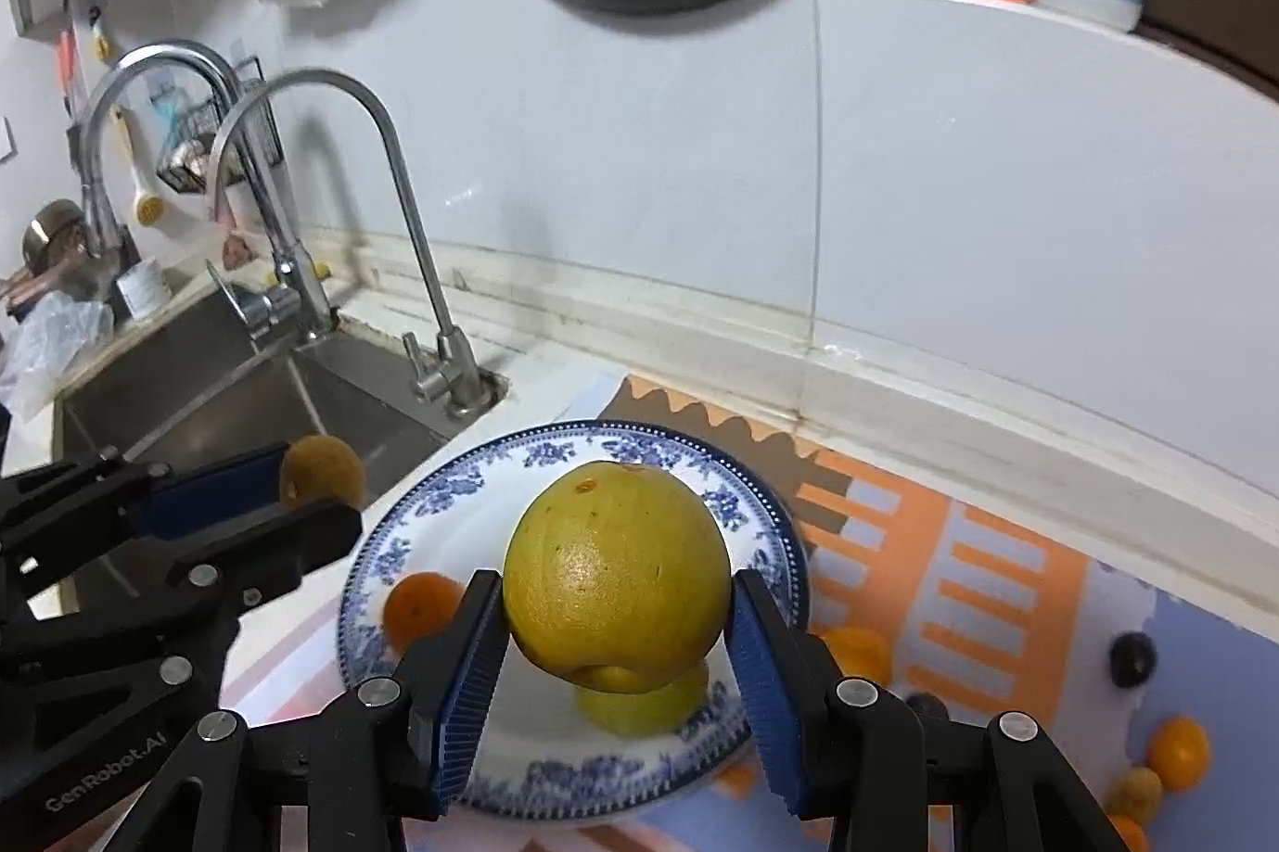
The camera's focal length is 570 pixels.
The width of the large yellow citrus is 1.8 inches.
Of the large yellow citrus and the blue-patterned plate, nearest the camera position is the large yellow citrus.
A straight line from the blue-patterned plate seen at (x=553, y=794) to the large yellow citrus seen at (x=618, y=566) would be 5.2 inches long.
